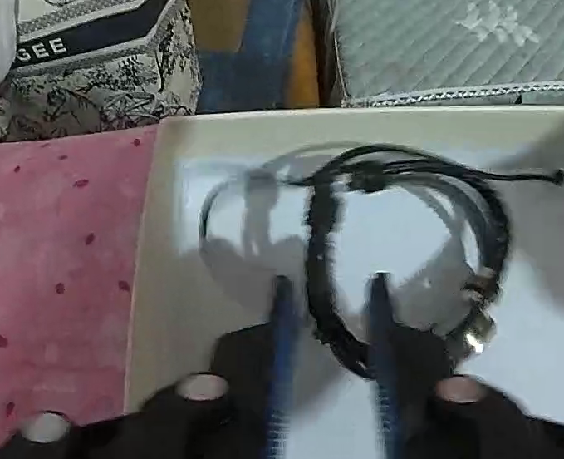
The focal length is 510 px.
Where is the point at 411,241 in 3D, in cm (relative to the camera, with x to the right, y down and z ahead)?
(4.0, 0.4, 15.7)

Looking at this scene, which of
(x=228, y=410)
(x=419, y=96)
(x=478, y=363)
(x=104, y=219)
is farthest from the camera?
(x=419, y=96)

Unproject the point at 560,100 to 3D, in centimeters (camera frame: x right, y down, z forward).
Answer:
(34.1, -15.3, 55.1)

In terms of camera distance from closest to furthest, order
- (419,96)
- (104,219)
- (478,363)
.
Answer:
(478,363)
(104,219)
(419,96)

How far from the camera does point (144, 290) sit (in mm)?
130

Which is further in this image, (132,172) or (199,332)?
(132,172)

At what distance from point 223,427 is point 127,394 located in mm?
47

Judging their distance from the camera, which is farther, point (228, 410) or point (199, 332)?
point (199, 332)

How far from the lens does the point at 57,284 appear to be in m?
0.155

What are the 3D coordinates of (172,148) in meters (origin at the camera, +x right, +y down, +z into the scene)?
(-0.033, -0.024, 0.150)

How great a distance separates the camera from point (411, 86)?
559mm

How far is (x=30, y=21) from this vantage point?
34.4cm

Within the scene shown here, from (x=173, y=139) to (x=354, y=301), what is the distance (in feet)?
0.235

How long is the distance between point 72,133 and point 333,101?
11.94 inches

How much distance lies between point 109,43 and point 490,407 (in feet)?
1.277

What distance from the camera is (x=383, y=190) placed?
16.4 cm

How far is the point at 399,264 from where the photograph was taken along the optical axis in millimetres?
155

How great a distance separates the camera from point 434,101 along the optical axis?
554mm

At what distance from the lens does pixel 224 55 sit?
1.974 feet

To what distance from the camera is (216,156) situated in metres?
0.159

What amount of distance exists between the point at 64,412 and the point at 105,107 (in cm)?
35.8
